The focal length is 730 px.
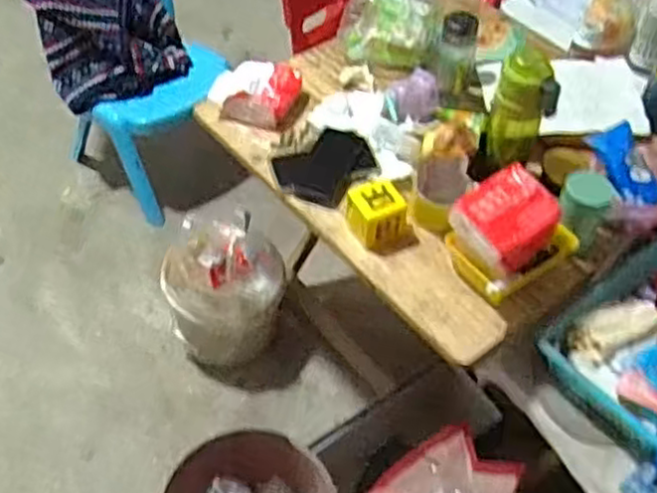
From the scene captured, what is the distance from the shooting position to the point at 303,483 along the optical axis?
121.6cm

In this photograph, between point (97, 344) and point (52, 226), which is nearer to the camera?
point (97, 344)

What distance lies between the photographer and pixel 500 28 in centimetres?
138.1

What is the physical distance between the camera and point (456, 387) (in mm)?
1319

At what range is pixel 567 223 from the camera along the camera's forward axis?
1060mm

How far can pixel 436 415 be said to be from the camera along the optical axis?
1323 mm

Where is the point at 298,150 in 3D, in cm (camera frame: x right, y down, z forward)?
(-5.0, -15.9, 121.1)

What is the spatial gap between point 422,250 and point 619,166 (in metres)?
0.325

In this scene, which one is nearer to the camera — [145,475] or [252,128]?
[252,128]

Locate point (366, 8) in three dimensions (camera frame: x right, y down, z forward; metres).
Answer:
(0.073, -0.462, 1.420)

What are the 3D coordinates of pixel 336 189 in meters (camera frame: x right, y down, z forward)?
(0.012, -0.089, 1.142)

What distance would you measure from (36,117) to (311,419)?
1169 mm

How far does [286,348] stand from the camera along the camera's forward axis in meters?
1.725

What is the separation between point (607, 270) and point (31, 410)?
113.5 cm

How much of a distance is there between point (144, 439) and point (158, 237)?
530 millimetres

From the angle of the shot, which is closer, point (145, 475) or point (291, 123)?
point (291, 123)

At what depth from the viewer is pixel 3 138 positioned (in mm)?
1972

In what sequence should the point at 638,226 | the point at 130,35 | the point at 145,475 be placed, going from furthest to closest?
the point at 130,35 > the point at 145,475 > the point at 638,226

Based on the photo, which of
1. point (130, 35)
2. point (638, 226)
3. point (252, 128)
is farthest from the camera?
point (130, 35)

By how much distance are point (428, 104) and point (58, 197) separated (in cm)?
106.2

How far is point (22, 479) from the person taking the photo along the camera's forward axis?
138.9 centimetres

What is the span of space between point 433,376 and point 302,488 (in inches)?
12.16

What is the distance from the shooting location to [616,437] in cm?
100.9
